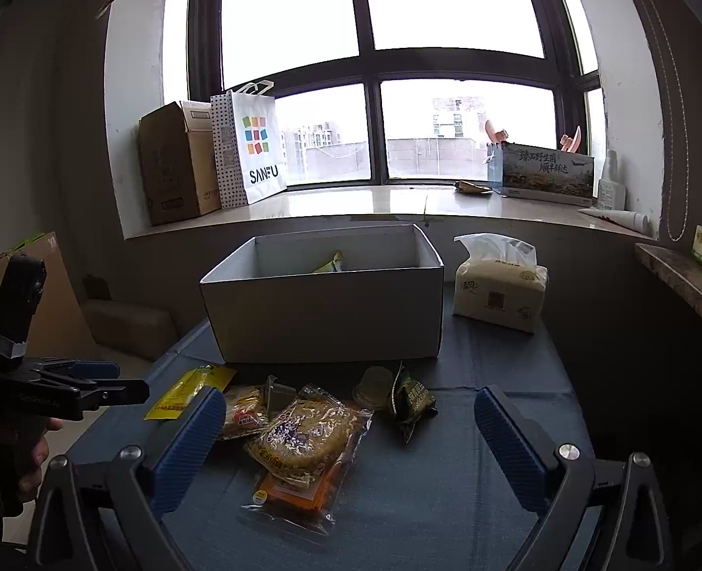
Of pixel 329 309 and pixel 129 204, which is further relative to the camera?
pixel 129 204

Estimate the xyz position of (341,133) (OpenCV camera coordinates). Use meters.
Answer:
(-0.034, -0.589, 1.061)

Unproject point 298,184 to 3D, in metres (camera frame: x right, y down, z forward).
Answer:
(-0.216, -0.420, 1.181)

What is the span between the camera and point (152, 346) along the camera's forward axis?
0.800 meters

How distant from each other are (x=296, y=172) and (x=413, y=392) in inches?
43.54

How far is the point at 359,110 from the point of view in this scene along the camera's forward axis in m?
1.002

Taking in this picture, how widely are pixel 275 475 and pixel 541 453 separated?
0.687ft

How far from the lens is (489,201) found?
0.664 metres

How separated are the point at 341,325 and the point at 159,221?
89.0cm

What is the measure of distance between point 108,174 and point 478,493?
1.163m

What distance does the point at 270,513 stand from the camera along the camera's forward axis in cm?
18.4

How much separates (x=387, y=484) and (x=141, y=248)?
936mm

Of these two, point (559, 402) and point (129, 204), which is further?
point (129, 204)

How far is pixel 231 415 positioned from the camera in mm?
252

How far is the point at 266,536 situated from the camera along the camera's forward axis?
16.6 cm

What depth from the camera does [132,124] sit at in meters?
0.722

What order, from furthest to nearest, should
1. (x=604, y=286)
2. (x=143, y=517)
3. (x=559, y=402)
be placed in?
(x=604, y=286), (x=559, y=402), (x=143, y=517)

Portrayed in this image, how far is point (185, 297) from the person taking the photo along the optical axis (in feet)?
2.614

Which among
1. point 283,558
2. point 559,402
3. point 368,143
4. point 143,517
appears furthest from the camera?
point 368,143

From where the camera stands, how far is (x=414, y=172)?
1.059m

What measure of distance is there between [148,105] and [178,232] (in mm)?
596

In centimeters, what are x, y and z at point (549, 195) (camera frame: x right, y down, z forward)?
(56.8, -26.6, 69.7)

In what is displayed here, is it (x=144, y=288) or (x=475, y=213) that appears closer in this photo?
(x=475, y=213)
